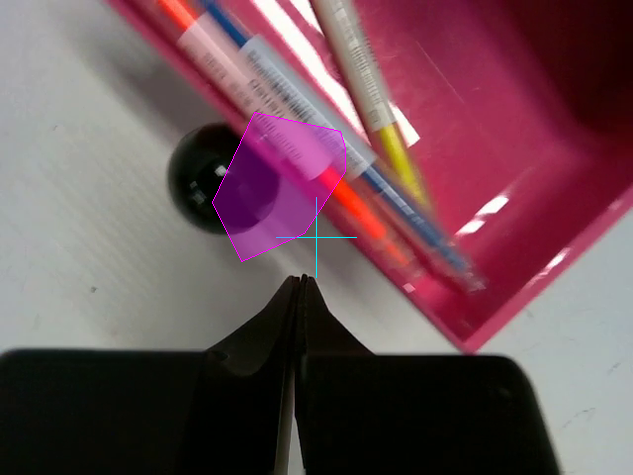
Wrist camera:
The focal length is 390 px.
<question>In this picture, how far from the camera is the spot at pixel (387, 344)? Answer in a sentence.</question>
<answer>Relative to the camera, the spot at pixel (387, 344) sits at a depth of 0.211 m.</answer>
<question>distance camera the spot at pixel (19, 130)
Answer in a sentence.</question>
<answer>In this image, the depth of the spot at pixel (19, 130) is roughly 0.167 m.</answer>
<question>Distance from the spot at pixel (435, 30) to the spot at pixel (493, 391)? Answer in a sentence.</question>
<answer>The actual distance between the spot at pixel (493, 391) and the spot at pixel (435, 30) is close to 0.188 m.</answer>
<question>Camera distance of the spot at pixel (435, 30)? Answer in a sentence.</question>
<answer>From the viewpoint of this photo, the spot at pixel (435, 30) is 0.178 m away.</answer>
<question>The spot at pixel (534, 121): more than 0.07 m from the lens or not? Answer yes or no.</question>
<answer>Yes.</answer>
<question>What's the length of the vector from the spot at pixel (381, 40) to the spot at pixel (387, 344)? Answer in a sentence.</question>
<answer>The estimated distance from the spot at pixel (387, 344) to the spot at pixel (381, 40) is 0.153 m.</answer>
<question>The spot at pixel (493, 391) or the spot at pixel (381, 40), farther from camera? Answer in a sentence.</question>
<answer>Comparing how far the spot at pixel (493, 391) and the spot at pixel (381, 40) are from the camera, the farther is the spot at pixel (381, 40).</answer>
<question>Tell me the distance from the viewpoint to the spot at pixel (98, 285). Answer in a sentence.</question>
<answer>Measured from the camera, the spot at pixel (98, 285) is 0.181 m away.</answer>
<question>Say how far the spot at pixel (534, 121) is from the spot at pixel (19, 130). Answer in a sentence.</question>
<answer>The distance from the spot at pixel (534, 121) to the spot at pixel (19, 130) is 0.235 m.</answer>
